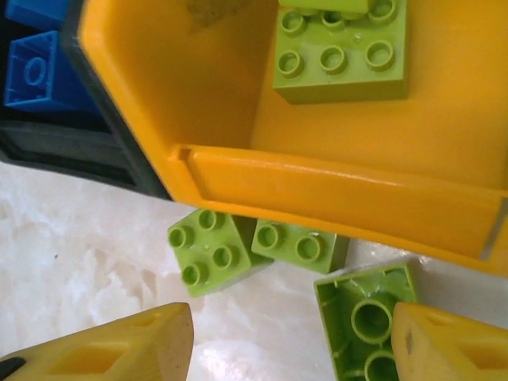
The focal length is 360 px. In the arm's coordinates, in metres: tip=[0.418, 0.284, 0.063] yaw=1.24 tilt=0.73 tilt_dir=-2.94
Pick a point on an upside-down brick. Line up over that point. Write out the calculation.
Upside-down brick: pixel (363, 323)
Spot straight below the gripper: (326, 305)
Gap right in the picture ≈ 0.011 m
Gap up in the picture ≈ -0.006 m
Picture right, in the arm's axes = (cos(yaw), sin(yaw)) = (cos(1.24), sin(1.24)) = (0.325, 0.946)
Picture up, in the arm's axes = (-sin(yaw), cos(yaw)) = (-0.946, 0.325)
Move = gap right * picture right + gap up * picture up = 0.011 * (0.325, 0.946) + (-0.006) * (-0.946, 0.325) = (0.009, 0.008) m
New position = tip + move = (0.418, 0.284) + (0.009, 0.008) = (0.427, 0.292) m
Distance to move = sqrt(0.009^2 + 0.008^2) = 0.012 m
Lined up already (within 0.02 m)? 0.012 < 0.02, so yes
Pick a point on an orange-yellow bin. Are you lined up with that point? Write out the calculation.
Orange-yellow bin: pixel (345, 202)
Spot straight below the gripper: (326, 305)
Gap right in the picture ≈ 0.011 m
Gap up in the picture ≈ 0.031 m
Picture right, in the arm's axes = (cos(yaw), sin(yaw)) = (cos(1.24), sin(1.24)) = (0.325, 0.946)
Picture up, in the arm's axes = (-sin(yaw), cos(yaw)) = (-0.946, 0.325)
Move = gap right * picture right + gap up * picture up = 0.011 * (0.325, 0.946) + 0.031 * (-0.946, 0.325) = (-0.026, 0.020) m
New position = tip + move = (0.418, 0.284) + (-0.026, 0.020) = (0.392, 0.304) m
Distance to move = sqrt((-0.026)^2 + 0.020^2) = 0.033 m
Lined up (within 0.02 m)? 0.033 >= 0.02, so no
